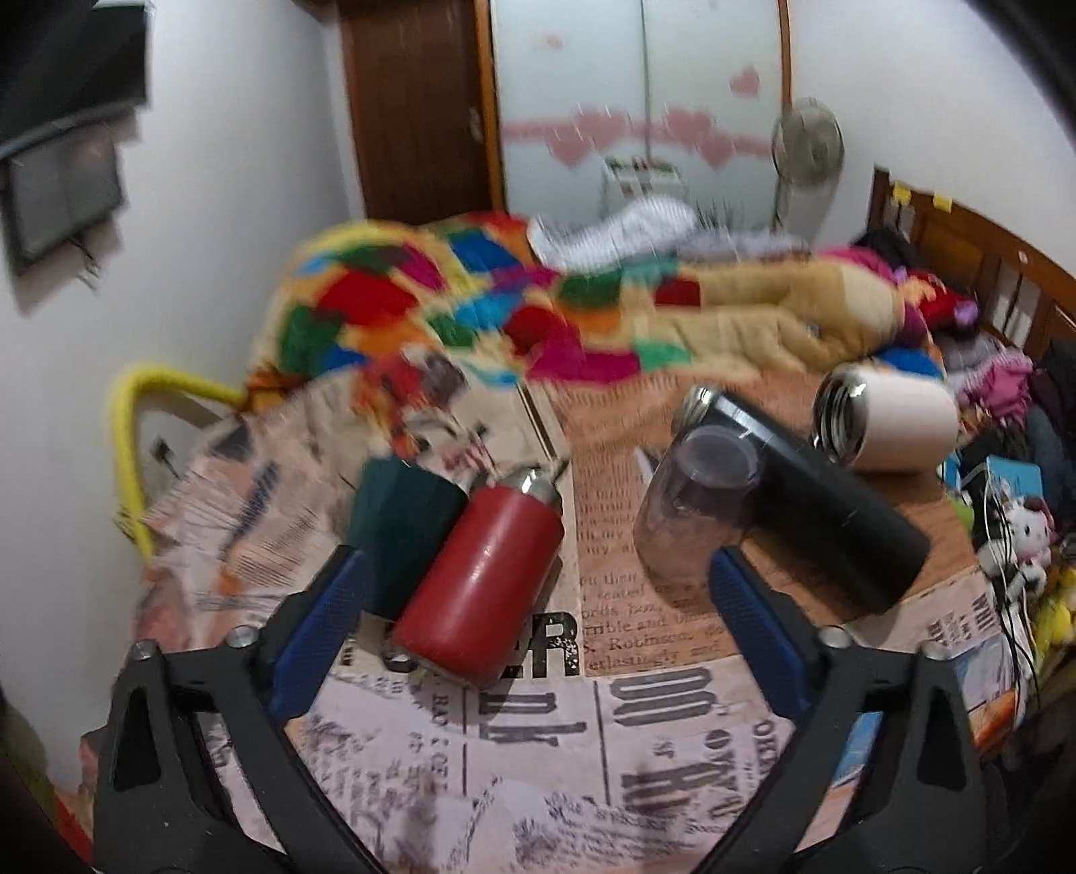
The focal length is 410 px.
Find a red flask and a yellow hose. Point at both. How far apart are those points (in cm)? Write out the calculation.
Red flask: pixel (465, 617), depth: about 18.6 cm
Yellow hose: pixel (188, 384), depth: about 91.4 cm
Offset in the image plane: about 106.3 cm
Depth offset = 91.4 - 18.6 = 72.8 cm
Distance = sqrt(offset in the image plane^2 + depth offset^2) = sqrt(106.3^2 + 72.8^2) = 128.8 cm
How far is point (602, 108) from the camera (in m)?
1.511
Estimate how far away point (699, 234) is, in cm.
73.2
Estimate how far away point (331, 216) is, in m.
2.014
